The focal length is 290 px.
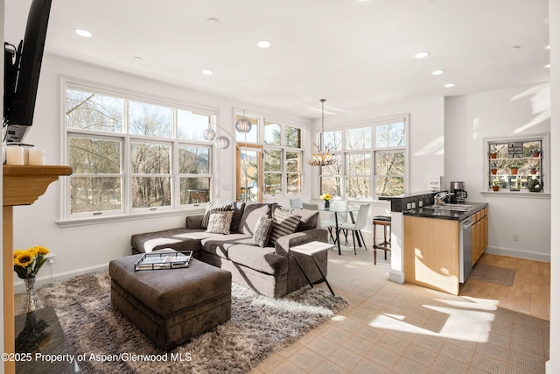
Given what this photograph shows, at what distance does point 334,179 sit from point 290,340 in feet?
17.3

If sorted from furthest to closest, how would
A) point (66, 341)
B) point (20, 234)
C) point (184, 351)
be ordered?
point (20, 234) → point (184, 351) → point (66, 341)

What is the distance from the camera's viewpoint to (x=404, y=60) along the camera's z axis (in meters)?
3.78

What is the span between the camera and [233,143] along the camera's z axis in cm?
567

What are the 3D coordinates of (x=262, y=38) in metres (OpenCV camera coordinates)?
(-0.20, -1.64, 3.16)

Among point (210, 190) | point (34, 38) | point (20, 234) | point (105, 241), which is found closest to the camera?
point (34, 38)

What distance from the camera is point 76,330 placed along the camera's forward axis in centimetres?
250

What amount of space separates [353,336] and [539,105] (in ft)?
16.2

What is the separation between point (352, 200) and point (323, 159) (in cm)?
163

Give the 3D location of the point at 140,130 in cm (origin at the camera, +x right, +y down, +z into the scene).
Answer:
(-222, -91, 457)

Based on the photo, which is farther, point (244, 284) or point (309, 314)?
point (244, 284)

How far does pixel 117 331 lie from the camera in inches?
97.5

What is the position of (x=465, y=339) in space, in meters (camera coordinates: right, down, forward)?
(1.58, 1.29, 2.43)

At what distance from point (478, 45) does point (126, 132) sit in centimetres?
485

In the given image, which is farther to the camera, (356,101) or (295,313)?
(356,101)

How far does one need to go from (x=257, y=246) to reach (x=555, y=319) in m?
2.76

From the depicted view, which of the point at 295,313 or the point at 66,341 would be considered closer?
the point at 66,341

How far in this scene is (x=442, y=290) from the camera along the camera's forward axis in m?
3.42

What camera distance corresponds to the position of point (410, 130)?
5836 mm

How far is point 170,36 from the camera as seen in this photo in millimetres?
3127

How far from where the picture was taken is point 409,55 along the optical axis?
11.9 feet

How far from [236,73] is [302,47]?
1236 millimetres

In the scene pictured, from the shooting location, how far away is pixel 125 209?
4.39 metres
